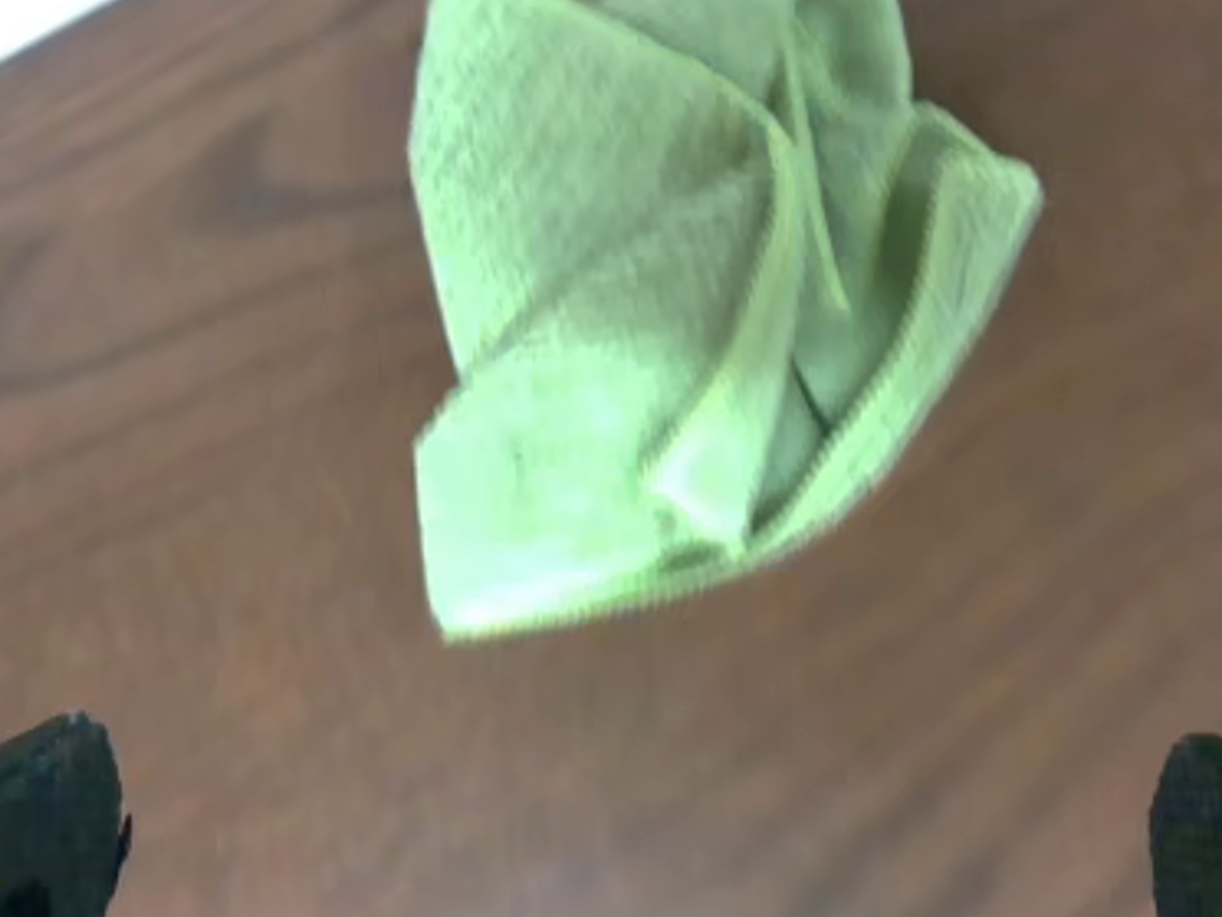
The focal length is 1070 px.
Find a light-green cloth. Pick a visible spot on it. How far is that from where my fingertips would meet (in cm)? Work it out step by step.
Where the fingertips would meet: at (625, 814), depth ≈ 9.5 cm
Light-green cloth: at (596, 110), depth ≈ 26.0 cm
Ahead = object depth - fingertip depth = 26.0 - 9.5 = 16.5 cm
Right of the fingertips ≈ -0.7 cm
Down from the fingertips ≈ -11.1 cm
Total distance = √(ahead² + right² + down²) = √(16.5² + (-0.7)² + (-11.1)²) = 19.9 cm
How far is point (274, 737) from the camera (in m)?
0.267
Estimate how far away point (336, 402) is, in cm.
28.4
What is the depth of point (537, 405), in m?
0.242
